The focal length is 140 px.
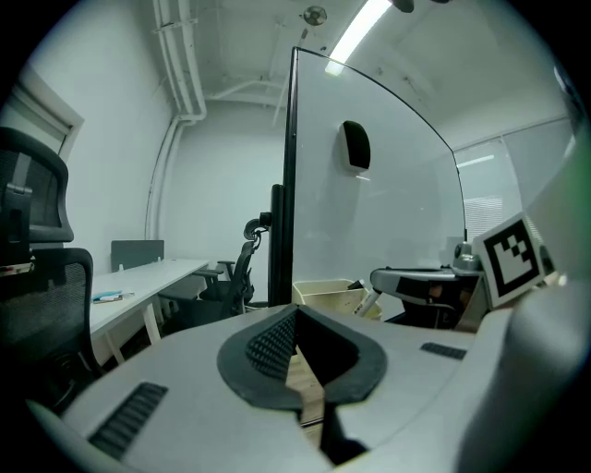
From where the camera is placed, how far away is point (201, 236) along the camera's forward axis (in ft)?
5.489

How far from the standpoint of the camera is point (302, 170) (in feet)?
0.794

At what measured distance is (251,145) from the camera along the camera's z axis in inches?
72.59

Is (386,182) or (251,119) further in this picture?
(251,119)

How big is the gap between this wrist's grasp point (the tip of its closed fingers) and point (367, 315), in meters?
0.131

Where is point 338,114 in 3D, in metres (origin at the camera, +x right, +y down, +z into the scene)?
(0.105, -0.300, 0.267)

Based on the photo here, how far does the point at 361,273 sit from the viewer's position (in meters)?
0.279

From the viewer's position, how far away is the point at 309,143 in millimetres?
246

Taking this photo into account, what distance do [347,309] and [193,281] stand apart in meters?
1.281

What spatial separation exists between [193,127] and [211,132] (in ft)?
1.120

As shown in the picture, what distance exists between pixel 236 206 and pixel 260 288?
1.211 meters

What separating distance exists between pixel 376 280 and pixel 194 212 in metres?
2.112

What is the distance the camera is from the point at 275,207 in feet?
0.719

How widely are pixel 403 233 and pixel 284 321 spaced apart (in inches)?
15.11

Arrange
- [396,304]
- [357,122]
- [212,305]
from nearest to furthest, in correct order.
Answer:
[357,122] → [396,304] → [212,305]

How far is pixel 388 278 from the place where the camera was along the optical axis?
0.464ft

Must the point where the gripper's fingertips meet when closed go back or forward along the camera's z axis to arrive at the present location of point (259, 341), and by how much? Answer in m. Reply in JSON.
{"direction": "back", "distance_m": 0.048}

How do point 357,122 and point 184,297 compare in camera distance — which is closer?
point 357,122

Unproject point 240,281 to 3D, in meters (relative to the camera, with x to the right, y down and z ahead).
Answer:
(-0.384, 0.311, 0.912)

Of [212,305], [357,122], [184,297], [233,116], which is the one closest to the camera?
[357,122]

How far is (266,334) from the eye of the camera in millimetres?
66

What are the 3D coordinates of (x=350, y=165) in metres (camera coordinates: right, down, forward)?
(0.110, -0.143, 0.251)

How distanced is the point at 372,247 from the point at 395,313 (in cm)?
23.0

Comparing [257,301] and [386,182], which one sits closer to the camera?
[386,182]

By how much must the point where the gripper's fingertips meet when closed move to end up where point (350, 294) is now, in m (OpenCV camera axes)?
(0.082, 0.041, 0.100)

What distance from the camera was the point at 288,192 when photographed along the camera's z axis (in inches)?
9.11

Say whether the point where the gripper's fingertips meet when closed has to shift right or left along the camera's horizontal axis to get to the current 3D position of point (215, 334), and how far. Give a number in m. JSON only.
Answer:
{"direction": "left", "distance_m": 0.050}
